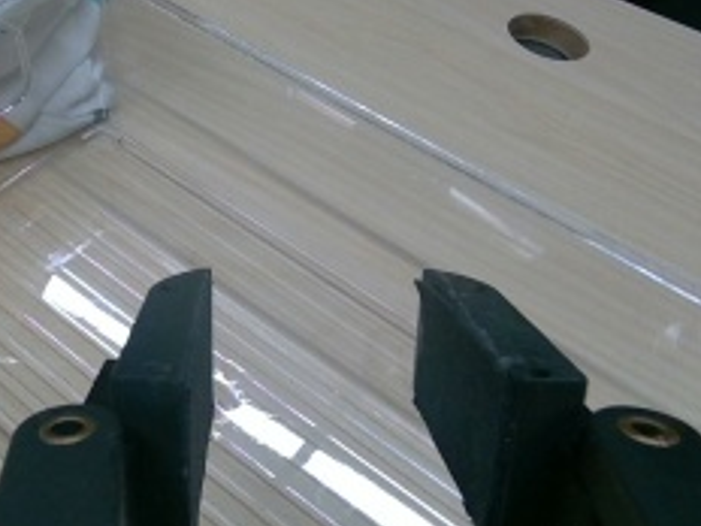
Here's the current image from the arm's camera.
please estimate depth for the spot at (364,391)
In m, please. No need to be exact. about 0.23 m
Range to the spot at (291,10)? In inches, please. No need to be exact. about 15 in
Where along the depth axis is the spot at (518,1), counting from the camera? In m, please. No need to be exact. about 0.44 m
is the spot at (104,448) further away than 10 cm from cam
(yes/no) no
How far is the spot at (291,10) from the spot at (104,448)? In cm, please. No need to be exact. about 36 cm
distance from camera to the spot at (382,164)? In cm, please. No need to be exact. about 31 cm
